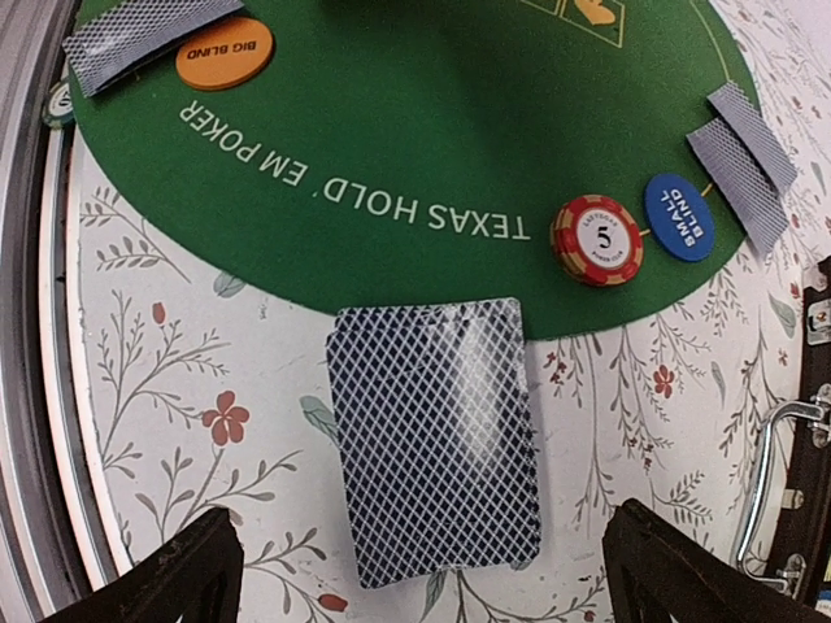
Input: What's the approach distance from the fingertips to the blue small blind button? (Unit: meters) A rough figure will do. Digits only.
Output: 0.13
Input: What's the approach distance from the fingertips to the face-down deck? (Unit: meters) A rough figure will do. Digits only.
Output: 0.05
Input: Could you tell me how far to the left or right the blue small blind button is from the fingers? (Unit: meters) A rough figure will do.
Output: right: 0.13
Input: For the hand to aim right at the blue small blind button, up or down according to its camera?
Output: up
